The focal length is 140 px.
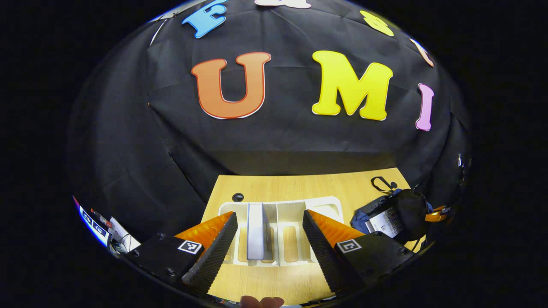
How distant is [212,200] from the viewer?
1.806 feet

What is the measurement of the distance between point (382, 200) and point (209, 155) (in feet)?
2.642

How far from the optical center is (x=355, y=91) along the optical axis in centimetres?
36.7

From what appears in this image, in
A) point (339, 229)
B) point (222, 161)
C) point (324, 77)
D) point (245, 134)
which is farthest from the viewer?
point (222, 161)

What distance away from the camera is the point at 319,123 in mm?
466

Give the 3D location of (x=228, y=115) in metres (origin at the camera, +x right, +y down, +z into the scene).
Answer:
(-0.159, -0.165, 0.448)

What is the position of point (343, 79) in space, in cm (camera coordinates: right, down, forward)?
(23.1, -29.0, 34.2)

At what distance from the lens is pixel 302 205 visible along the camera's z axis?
1.181 ft

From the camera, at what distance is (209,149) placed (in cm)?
55.0

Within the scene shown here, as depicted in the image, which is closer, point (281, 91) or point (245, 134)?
point (281, 91)

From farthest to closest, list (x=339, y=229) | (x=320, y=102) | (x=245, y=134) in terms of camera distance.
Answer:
(x=245, y=134)
(x=320, y=102)
(x=339, y=229)

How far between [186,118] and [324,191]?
0.686 m

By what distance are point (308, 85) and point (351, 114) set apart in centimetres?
20.5

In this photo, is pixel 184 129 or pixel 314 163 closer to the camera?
pixel 184 129

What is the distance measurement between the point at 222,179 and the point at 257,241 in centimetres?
51.0

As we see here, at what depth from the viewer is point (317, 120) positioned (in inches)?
18.11

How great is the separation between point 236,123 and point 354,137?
18.85 inches

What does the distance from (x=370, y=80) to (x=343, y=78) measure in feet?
0.388

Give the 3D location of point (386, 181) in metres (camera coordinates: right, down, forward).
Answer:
(0.620, 0.156, 0.555)

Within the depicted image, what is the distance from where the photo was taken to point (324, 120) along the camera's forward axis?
0.459 meters

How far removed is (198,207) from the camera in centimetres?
74.3

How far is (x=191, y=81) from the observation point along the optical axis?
1.164 ft

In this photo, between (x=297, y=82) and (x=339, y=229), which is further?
(x=297, y=82)
